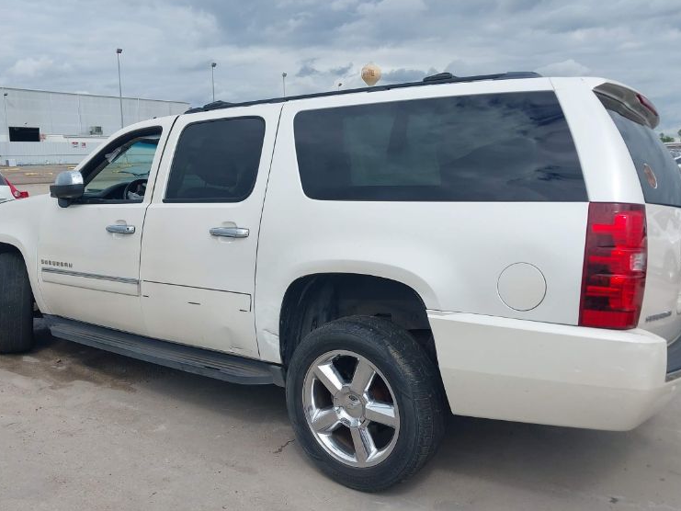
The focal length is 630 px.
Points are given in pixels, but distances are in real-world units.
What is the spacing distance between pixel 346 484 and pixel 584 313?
144cm

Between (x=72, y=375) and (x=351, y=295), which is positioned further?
(x=72, y=375)

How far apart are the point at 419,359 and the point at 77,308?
2770 mm

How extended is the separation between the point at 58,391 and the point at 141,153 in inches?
70.6

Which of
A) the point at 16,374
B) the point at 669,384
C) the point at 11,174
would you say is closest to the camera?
the point at 669,384

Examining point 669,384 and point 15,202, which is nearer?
point 669,384

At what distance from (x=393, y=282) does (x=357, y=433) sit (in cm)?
77

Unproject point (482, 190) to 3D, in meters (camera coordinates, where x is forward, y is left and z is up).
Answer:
(2.78, -0.62, 0.28)

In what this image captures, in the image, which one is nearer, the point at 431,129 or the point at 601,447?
the point at 431,129

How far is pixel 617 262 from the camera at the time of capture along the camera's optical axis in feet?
8.18

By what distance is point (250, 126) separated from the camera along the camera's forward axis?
12.2 ft

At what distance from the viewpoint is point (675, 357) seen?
2.81 m

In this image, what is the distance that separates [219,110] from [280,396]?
2002mm

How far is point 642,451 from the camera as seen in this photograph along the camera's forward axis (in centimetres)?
360

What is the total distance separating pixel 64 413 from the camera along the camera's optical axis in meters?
4.05

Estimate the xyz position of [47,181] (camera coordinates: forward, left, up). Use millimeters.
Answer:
(31495, 14815, 3739)

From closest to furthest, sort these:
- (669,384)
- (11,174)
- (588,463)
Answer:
(669,384), (588,463), (11,174)

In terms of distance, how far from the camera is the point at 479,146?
9.41ft

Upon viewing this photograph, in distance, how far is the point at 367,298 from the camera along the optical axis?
343cm

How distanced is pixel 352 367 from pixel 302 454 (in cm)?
70

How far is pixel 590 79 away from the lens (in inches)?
111

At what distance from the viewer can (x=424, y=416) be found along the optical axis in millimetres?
2871

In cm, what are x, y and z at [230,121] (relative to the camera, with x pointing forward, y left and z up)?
(385, 68, 82)
